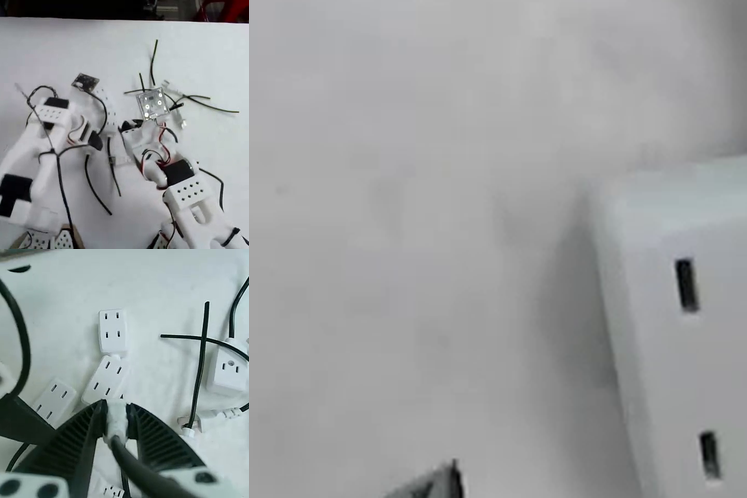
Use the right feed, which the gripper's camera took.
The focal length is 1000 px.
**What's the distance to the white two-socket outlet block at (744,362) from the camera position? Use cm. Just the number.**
11.5

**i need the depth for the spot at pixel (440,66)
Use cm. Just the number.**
11.3

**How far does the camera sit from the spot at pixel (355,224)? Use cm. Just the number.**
11.9

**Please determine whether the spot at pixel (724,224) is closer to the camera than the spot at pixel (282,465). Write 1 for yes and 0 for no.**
1

